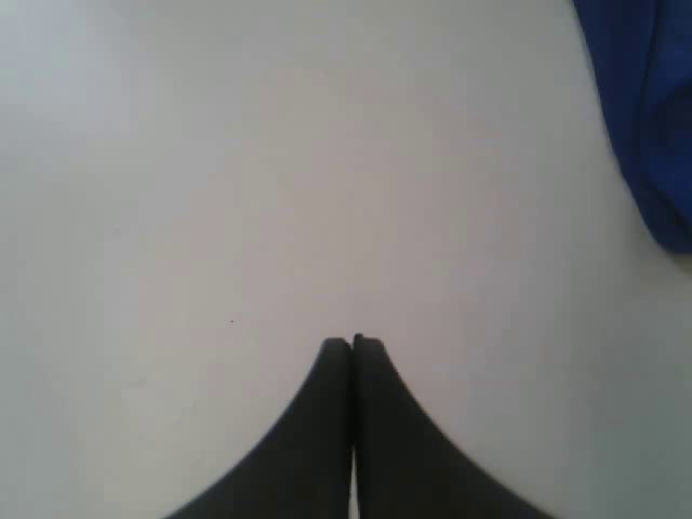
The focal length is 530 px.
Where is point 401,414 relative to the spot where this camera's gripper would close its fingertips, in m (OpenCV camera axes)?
(0.007, -0.004, -0.036)

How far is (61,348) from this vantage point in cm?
28.0

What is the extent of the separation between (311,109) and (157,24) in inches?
4.39

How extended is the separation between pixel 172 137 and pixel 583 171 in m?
0.239

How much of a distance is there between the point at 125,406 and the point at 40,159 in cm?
14.8

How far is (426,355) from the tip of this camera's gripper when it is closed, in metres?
0.168

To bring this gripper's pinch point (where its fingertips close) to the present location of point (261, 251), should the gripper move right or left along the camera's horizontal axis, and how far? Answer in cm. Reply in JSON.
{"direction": "left", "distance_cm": 4.8}

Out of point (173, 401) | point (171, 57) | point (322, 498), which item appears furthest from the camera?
point (171, 57)

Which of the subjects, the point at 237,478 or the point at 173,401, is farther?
the point at 173,401

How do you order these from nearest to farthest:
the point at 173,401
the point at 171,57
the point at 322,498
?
the point at 322,498 < the point at 173,401 < the point at 171,57

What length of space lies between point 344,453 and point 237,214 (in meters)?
0.235

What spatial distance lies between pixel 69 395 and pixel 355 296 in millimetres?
154

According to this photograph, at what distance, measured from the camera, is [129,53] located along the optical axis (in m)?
0.325

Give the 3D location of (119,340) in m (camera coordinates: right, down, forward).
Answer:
(-0.118, 0.055, 0.281)

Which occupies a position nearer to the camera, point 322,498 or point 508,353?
point 322,498

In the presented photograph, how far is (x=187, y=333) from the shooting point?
28.2cm

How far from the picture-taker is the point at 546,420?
0.271 metres

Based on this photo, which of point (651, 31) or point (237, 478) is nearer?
point (237, 478)

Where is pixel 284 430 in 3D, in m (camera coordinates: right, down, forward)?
(-0.009, 0.029, 0.079)

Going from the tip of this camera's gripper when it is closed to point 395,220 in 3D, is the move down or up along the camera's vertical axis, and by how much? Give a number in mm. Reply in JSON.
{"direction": "up", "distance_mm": 41}

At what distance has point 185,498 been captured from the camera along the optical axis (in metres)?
0.262

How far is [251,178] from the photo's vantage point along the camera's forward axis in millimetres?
306

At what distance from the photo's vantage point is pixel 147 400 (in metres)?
0.273

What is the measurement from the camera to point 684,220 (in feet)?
0.973

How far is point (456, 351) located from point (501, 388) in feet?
0.093

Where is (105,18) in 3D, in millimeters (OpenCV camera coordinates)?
(-147, -134, 331)

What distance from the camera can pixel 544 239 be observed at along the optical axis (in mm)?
299
